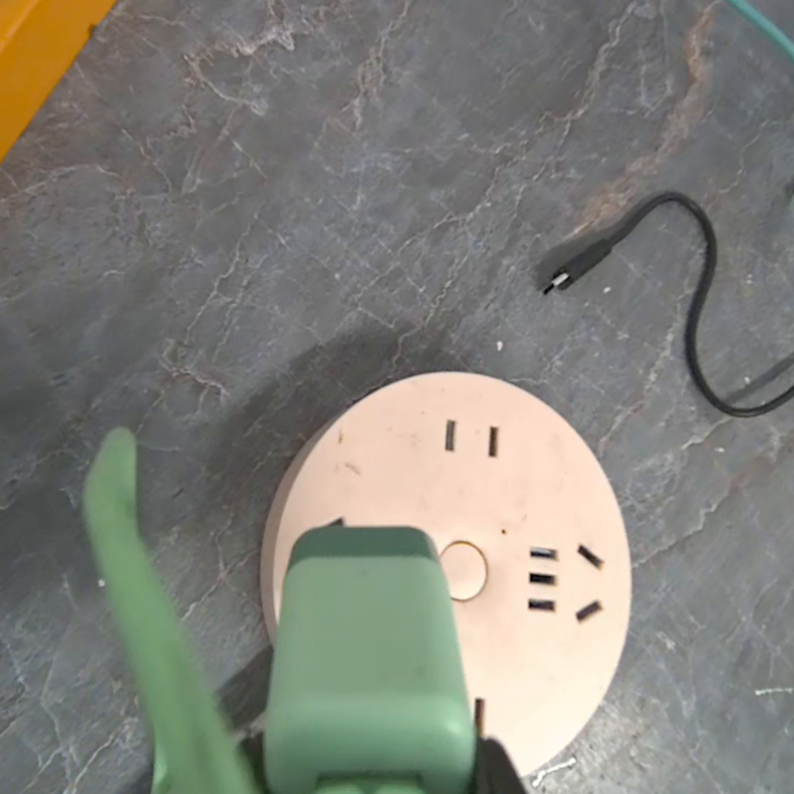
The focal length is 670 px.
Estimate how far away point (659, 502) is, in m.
0.228
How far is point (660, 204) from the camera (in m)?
0.249
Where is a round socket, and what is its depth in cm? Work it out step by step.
Position in the image: (521, 502)
Edge pixels: (294, 459), (626, 633)
Size in the image = sqrt((626 - 294)^2 + (633 - 459)^2) = 375 px
True size ≈ 10.2 cm
Depth = focal length * true size / size in the image = 670 * 10.2 / 375 = 18.2 cm
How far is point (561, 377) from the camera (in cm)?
22.7
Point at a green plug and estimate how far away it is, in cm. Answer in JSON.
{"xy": [370, 657], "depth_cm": 8.7}
